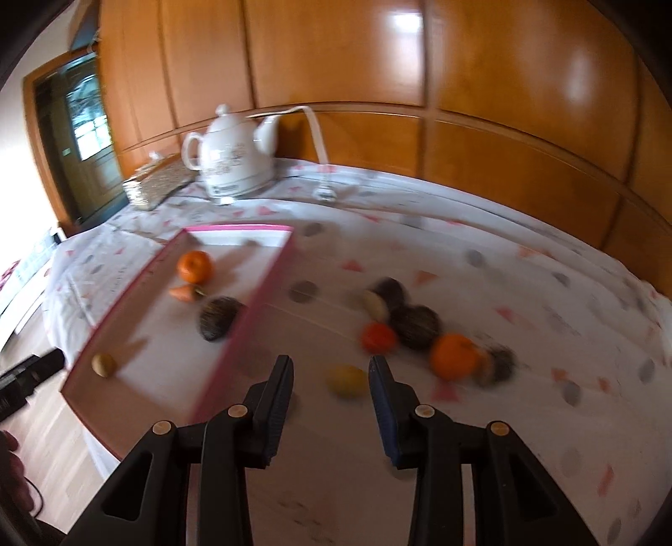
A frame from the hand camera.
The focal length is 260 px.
Input: Answer false or true: the mandarin near <454, 356> is to the right of the small yellow round fruit near <346, 380>.
Output: true
Input: If you read the photo like a line of English text, does the mandarin near <454, 356> come before or after the middle?
Output: after
